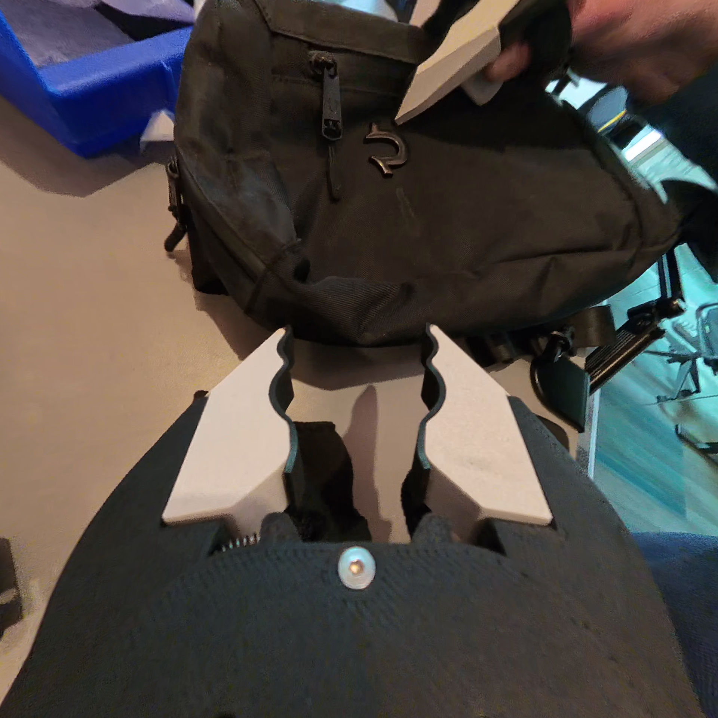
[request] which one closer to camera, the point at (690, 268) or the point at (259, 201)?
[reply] The point at (259, 201) is nearer the lens.
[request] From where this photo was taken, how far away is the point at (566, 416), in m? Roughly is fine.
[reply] 0.27 m from the camera.
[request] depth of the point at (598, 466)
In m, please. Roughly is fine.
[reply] About 1.81 m.
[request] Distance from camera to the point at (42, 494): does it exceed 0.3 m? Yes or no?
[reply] No
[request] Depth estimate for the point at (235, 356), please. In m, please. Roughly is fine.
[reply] About 0.18 m.
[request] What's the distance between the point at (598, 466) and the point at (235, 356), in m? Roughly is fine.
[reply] About 2.31 m apart.
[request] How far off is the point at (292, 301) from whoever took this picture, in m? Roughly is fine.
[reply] About 0.14 m.
